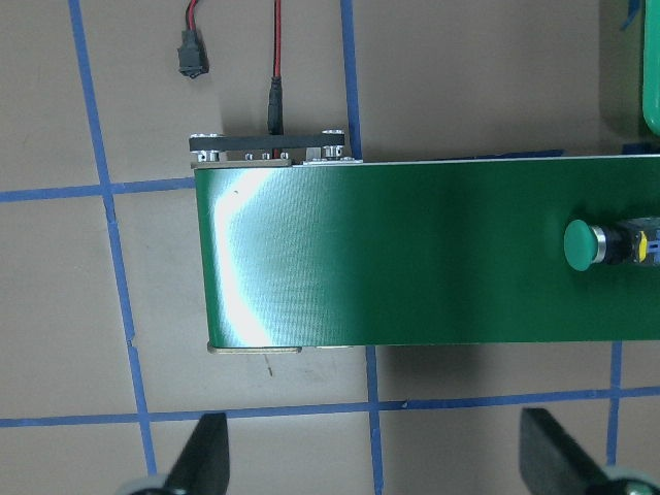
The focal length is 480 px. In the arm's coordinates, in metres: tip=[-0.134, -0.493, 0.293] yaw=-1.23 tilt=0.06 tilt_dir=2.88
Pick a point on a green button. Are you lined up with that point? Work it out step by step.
Green button: pixel (581, 242)
Spot straight below the gripper: (359, 275)
Error right in the image: about 0.164 m
Error up in the image: about 0.027 m
Image right, in the arm's axes = (cos(yaw), sin(yaw)) = (cos(-1.23), sin(-1.23)) = (0.334, -0.942)
Image up, in the arm's axes = (-sin(yaw), cos(yaw)) = (0.942, 0.334)
Move = error right * image right + error up * image up = 0.164 * (0.334, -0.942) + 0.027 * (0.942, 0.334) = (0.080, -0.145) m
Target = tip + move = (-0.134, -0.493) + (0.080, -0.145) = (-0.054, -0.638) m
Length of the move = sqrt(0.080^2 + (-0.145)^2) = 0.166 m
Lined up (within 0.02 m)? 0.166 >= 0.02, so no
